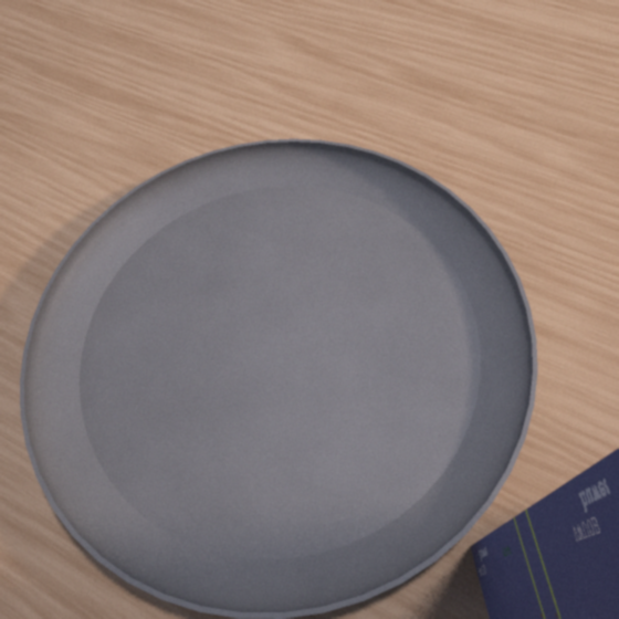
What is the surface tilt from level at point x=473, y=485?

28 deg.

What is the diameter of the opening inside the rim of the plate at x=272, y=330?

220 millimetres.

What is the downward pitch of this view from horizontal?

62 deg.

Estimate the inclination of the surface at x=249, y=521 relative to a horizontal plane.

0 deg.

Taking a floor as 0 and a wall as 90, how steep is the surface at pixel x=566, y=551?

90 deg.

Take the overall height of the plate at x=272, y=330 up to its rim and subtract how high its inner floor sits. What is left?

13 millimetres.

